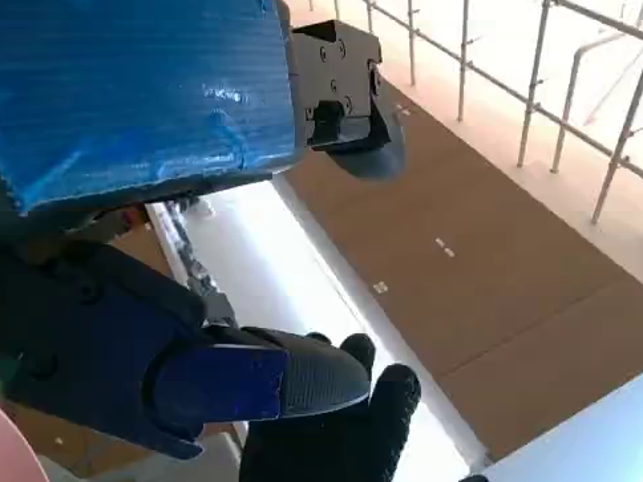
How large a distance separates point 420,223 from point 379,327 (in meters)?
0.581

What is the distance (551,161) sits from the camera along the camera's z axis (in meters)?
2.981

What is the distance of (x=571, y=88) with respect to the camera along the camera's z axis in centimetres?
270.0

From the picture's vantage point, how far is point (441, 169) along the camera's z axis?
8.929 ft

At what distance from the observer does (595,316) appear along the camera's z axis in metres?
2.015

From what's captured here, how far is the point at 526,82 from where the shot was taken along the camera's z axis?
297.8 cm

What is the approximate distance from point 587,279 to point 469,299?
476mm

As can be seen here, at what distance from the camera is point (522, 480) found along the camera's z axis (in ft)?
3.738

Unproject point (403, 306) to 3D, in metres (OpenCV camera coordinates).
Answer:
(0.344, 0.275, 2.209)

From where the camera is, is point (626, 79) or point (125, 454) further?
point (626, 79)

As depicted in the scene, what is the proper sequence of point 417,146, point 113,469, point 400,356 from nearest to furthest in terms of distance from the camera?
point 113,469 → point 400,356 → point 417,146

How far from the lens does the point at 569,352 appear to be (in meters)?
1.938

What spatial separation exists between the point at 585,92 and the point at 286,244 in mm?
1722

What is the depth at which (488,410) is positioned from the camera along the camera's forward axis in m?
1.847

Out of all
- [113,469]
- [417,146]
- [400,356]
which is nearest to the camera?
[113,469]

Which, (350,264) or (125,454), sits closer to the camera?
(125,454)

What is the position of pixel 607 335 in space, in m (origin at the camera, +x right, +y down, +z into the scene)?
(1.067, 0.352, 1.959)

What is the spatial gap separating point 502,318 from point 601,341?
352 millimetres

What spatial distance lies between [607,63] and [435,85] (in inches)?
47.21

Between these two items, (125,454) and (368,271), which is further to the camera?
(368,271)

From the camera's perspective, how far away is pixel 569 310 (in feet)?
6.741

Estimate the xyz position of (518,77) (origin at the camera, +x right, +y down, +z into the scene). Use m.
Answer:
(1.113, -0.923, 3.000)

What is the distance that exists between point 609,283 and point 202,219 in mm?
2100
